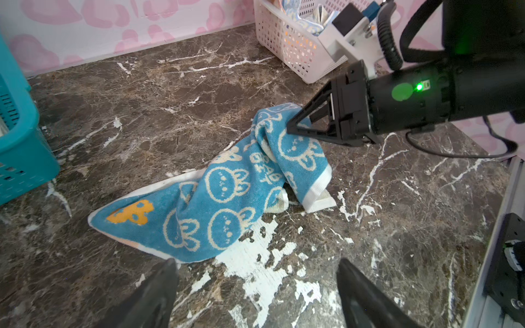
Suppose a robot must pull the towel at column 183, row 217, not push it, so it lines up with the image centre. Which side of the towel at column 183, row 217 should the gripper hold, left or right? -> right
Is the part of the towel at column 183, row 217 lost if only the left half of the frame is kept? -> no
